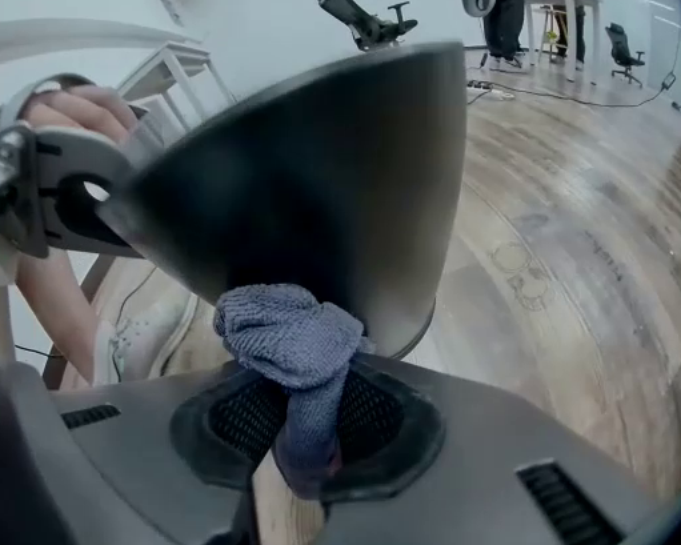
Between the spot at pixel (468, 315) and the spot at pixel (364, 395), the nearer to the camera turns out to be the spot at pixel (364, 395).
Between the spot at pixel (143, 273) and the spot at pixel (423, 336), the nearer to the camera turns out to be the spot at pixel (423, 336).
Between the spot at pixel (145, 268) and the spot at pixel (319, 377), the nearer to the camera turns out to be the spot at pixel (319, 377).
